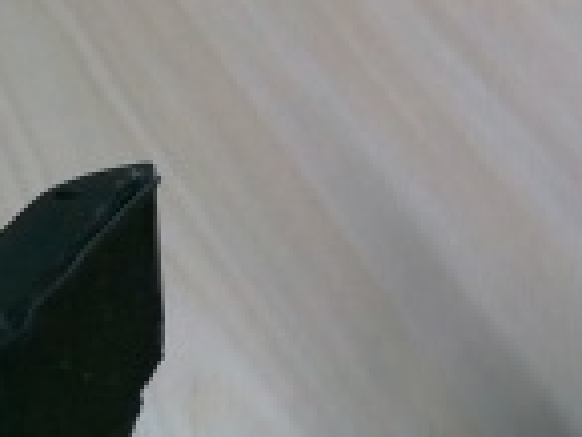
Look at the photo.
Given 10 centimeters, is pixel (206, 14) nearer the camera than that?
No
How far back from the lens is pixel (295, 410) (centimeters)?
16.1
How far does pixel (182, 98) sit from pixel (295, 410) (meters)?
0.078
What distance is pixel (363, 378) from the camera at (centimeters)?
16.0
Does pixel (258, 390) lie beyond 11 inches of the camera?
No
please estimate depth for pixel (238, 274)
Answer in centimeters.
17.7
